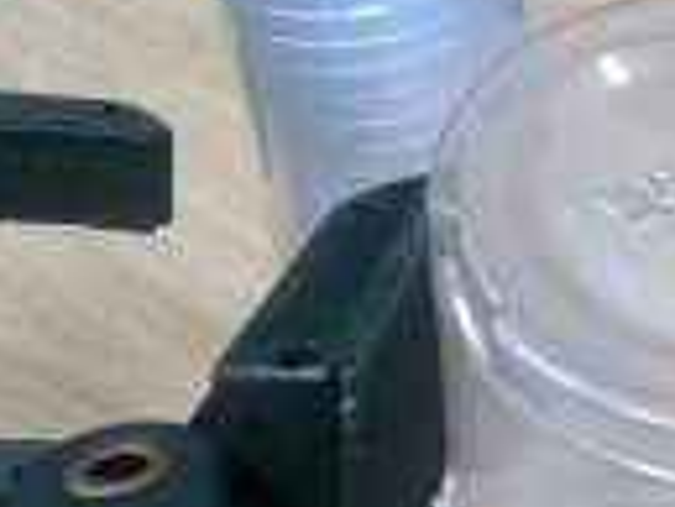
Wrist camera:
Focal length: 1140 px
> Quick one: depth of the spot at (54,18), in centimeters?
57.7 centimeters.
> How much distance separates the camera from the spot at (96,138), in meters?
0.224 meters.
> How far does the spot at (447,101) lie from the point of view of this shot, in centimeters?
18.2 centimeters.
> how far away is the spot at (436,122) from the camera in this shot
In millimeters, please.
184 millimeters.
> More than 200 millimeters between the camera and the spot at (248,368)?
No.
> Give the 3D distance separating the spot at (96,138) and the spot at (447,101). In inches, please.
2.9 inches.
